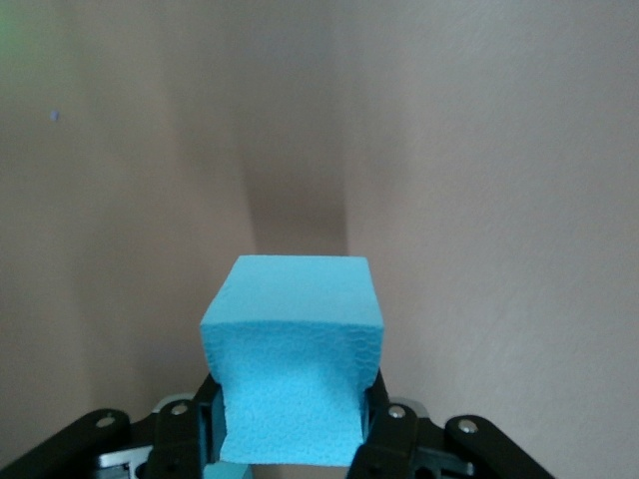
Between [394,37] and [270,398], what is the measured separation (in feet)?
0.670

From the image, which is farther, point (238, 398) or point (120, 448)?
point (238, 398)

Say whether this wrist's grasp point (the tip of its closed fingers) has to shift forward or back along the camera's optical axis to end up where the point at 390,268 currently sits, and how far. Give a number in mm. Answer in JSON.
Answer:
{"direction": "forward", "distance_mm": 85}

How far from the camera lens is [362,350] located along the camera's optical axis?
125 millimetres

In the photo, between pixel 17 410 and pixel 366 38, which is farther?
pixel 17 410

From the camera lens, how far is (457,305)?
24.5cm

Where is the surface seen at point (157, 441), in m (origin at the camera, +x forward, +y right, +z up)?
(0.097, -0.042, -0.050)

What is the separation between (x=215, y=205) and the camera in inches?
10.50

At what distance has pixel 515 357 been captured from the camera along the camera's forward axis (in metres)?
0.243

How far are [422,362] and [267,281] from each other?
0.505 ft

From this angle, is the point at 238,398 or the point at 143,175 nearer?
the point at 238,398

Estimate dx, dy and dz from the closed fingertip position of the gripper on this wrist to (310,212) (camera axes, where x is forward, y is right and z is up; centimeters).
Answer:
(8.9, 0.2, 8.3)

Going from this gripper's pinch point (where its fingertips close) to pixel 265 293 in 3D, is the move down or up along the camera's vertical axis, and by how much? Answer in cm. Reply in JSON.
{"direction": "up", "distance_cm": 4.4}

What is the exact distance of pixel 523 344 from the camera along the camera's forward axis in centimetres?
24.1

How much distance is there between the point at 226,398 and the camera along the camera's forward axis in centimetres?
13.6

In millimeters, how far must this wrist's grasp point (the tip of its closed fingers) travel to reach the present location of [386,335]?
108

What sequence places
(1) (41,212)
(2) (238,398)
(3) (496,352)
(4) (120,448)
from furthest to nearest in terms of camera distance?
(1) (41,212), (3) (496,352), (2) (238,398), (4) (120,448)

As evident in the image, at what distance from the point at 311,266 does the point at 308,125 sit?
0.117m

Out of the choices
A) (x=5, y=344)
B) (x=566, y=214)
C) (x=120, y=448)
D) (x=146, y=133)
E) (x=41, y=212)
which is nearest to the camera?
(x=120, y=448)

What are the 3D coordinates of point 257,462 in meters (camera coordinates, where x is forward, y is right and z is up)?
(0.140, -0.024, -0.080)

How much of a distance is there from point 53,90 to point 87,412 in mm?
261

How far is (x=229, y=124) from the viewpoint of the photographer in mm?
254

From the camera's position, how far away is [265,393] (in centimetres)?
13.1

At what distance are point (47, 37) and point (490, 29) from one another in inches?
11.51

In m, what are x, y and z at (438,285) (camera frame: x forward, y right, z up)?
(0.245, 0.074, -0.027)

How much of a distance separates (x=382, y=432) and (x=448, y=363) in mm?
165

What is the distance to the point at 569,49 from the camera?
8.10 inches
